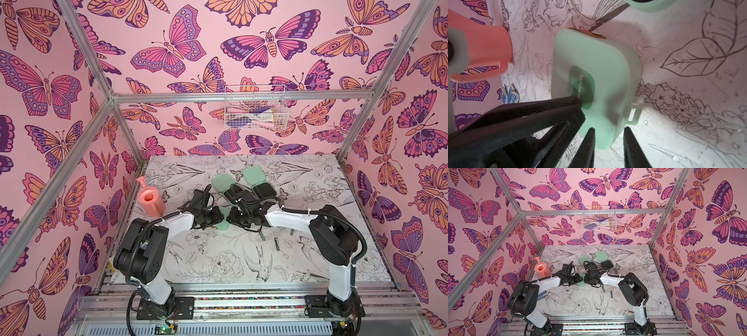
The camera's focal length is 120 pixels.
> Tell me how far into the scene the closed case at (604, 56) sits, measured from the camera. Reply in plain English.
It's roughly 10.1 centimeters from the lens.
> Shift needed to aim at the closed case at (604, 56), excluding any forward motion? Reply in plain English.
0.6 centimeters left and 5.1 centimeters up to line up with the closed case at (604, 56).
